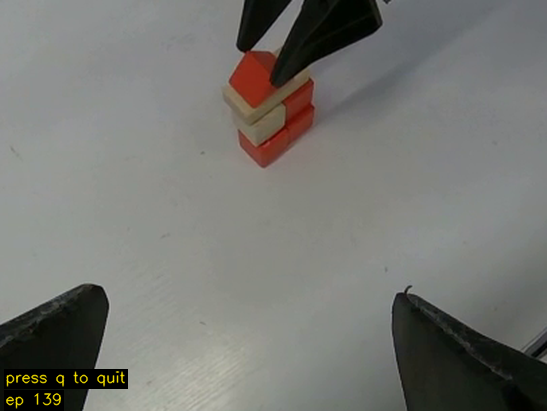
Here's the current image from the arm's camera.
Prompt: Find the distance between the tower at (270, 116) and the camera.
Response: 39.5 cm.

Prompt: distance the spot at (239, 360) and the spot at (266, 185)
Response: 14.3 cm.

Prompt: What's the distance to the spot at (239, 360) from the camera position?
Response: 39.1 cm.

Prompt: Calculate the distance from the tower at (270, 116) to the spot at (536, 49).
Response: 26.4 cm.

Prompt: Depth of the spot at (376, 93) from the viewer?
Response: 46.8 cm.

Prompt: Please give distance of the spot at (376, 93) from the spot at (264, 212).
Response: 14.6 cm.

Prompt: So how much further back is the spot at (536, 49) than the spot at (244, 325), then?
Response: 8.3 cm.

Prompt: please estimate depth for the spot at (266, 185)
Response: 43.9 cm.

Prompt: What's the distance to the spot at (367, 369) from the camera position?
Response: 38.8 cm.

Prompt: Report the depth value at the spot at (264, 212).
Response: 43.2 cm.

